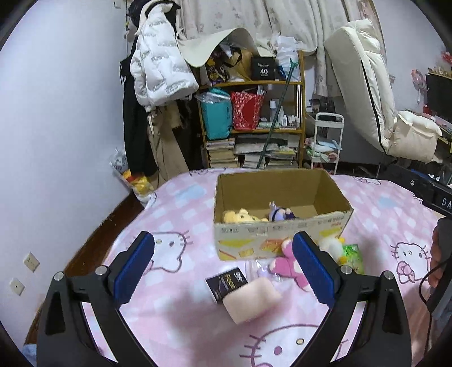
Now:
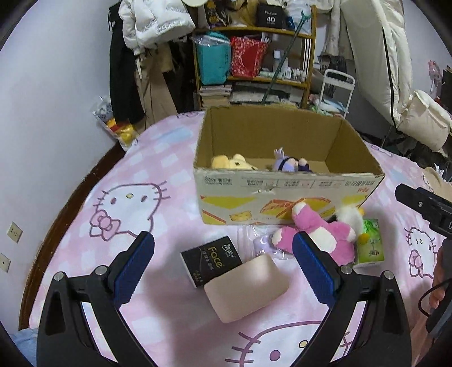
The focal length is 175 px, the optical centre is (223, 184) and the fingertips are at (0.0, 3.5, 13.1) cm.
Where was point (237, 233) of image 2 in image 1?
[245, 265]
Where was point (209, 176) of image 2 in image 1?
[223, 227]
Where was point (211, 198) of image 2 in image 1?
[225, 241]
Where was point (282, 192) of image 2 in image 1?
[272, 234]
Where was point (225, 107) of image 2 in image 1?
[230, 174]
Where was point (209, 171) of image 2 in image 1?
[223, 225]
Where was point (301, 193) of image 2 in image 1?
[285, 233]
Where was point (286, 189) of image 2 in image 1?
[275, 231]
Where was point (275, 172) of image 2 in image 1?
[267, 221]
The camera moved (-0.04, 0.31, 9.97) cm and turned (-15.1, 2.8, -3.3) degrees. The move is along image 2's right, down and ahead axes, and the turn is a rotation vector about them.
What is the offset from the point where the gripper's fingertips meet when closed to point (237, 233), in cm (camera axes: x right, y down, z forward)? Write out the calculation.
Same point in image 1: (245, 265)
Lens distortion: too large to triangulate
Depth ≈ 23.3 cm
Right of the camera ≈ 1.9 cm
Down from the camera ≈ 6.7 cm
From the fingertips = (right, down, depth) − fingertips = (1.9, 6.7, 23.3) − (0.0, 3.5, 13.1) = (1.9, 3.2, 10.2) cm
Between the fingers? no
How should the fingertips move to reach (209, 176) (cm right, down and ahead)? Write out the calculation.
Same point in image 1: (223, 227)
Lens distortion: small
With the camera's turn undone = (223, 227) rotated by (15.1, -2.8, 3.3) degrees = (213, 180)
Shift in x = 213 − 209 = 4 px, too small to triangulate
Depth ≈ 16.1 cm
Right of the camera = (x − centre x) × depth ÷ focal length = (209 − 223) × 16.1 ÷ 175 = -1.3 cm
Down from the camera = (y − centre y) × depth ÷ focal length = (176 − 184) × 16.1 ÷ 175 = -0.7 cm
From the fingertips = (right, down, depth) − fingertips = (-1.3, -0.7, 16.1) − (0.0, 3.5, 13.1) = (-1.3, -4.2, 3.0) cm
Between the fingers? no
